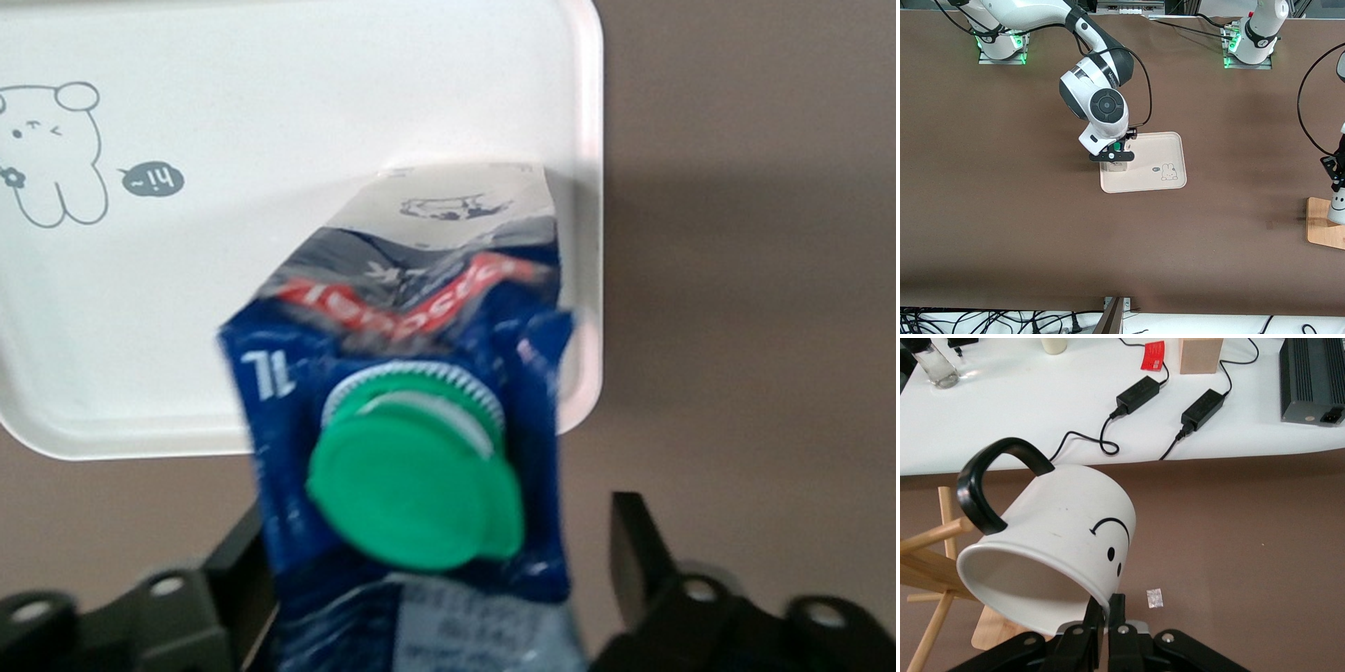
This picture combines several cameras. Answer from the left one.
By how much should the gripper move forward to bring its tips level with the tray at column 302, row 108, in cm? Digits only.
12.6
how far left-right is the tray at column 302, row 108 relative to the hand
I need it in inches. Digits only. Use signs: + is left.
2.9
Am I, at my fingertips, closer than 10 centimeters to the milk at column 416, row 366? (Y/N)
Y
